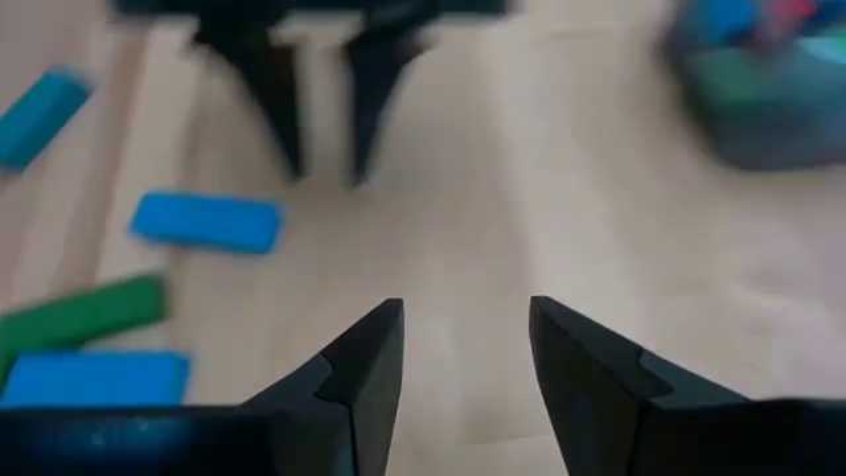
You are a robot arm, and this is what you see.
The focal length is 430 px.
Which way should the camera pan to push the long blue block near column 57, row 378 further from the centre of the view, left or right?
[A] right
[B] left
[A]
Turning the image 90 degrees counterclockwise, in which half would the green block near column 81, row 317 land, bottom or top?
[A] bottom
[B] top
[A]
